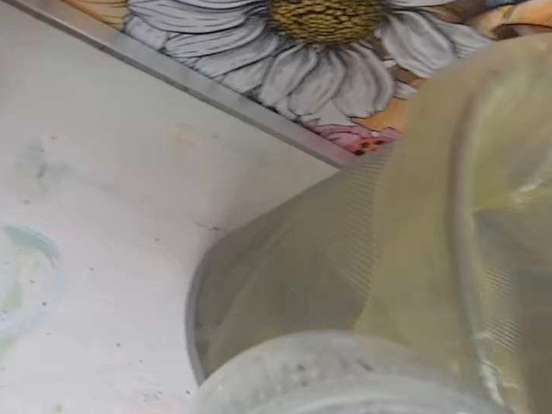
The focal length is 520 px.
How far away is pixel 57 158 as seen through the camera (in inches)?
16.57

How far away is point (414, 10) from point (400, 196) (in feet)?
0.884

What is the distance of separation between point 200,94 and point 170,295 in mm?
206

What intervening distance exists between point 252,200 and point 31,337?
10.51 inches

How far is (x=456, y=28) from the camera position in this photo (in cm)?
52.3

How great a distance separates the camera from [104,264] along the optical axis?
42.1cm

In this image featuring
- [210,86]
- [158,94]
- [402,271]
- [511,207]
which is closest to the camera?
[402,271]

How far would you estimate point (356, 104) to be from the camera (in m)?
0.615

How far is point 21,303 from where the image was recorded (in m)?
0.366

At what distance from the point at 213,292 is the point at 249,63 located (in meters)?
0.239

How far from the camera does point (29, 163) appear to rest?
403 mm

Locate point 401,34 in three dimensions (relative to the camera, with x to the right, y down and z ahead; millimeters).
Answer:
(108, -144, 530)

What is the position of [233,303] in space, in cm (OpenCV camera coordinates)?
(-3.7, 7.4, 41.7)

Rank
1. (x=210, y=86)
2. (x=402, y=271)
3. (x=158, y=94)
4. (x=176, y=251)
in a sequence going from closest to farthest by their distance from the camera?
(x=402, y=271) → (x=176, y=251) → (x=158, y=94) → (x=210, y=86)

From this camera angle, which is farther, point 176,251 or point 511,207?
point 176,251

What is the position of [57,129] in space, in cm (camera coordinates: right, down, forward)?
(-19.0, -6.3, 42.9)

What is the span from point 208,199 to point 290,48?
0.160m

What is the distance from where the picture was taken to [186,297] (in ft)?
1.528

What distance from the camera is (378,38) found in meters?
0.532

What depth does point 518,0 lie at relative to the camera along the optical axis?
1.637 feet

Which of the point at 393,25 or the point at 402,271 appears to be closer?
the point at 402,271

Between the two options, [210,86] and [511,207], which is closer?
[511,207]
